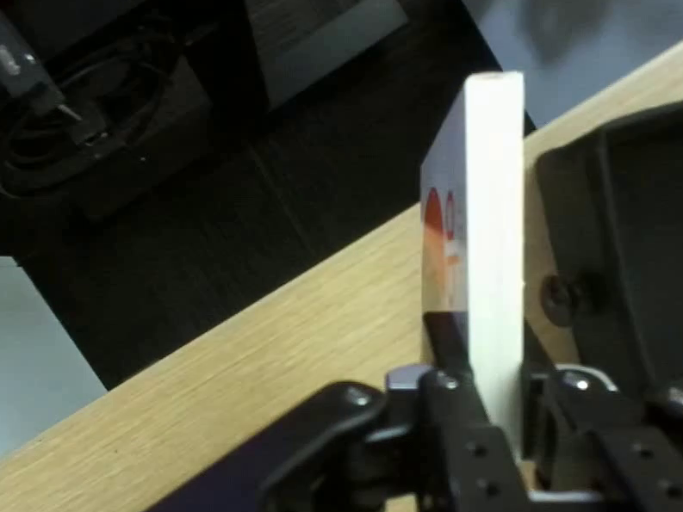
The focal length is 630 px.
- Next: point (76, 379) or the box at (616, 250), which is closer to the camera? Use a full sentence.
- Checking point (76, 379) against the box at (616, 250), the one with less depth is the box at (616, 250).
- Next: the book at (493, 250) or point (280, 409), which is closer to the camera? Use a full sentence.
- Checking the book at (493, 250) against point (280, 409), the one with less depth is the book at (493, 250).
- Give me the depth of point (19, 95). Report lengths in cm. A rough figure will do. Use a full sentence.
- Point (19, 95) sits 32 cm from the camera.
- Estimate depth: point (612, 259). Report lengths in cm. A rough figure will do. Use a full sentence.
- From the lens, point (612, 259) is about 25 cm away.
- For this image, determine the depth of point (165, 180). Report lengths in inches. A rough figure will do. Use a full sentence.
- The estimated depth of point (165, 180) from the camera is 44 in.
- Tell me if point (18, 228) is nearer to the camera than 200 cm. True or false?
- true
